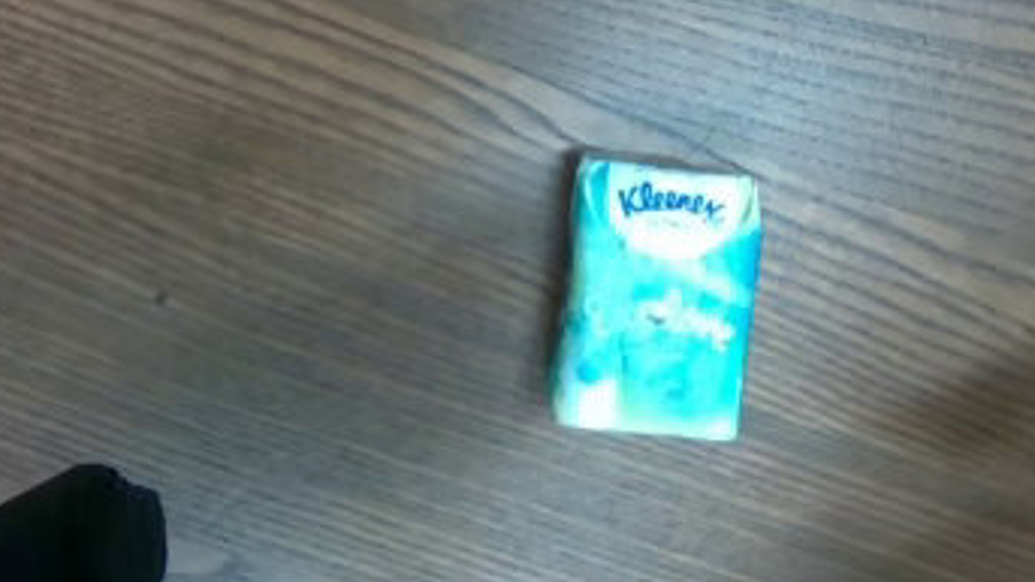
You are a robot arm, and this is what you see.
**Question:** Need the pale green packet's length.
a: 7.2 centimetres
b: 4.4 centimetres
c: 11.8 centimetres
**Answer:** a

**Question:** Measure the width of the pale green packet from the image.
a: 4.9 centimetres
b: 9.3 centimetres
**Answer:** a

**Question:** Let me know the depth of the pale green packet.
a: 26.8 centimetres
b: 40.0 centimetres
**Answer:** a

